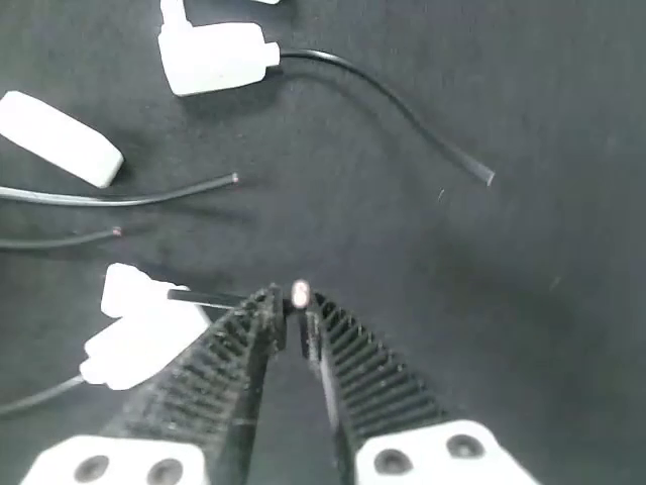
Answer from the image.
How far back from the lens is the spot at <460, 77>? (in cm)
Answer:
25.9 centimetres
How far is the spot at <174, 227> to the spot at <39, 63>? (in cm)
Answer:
10.3 centimetres
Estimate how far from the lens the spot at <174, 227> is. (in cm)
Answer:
23.3 centimetres
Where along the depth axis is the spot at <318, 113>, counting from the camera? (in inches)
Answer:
9.7 inches
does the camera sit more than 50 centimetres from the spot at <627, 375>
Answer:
No
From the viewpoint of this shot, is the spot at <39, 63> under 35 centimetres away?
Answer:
Yes
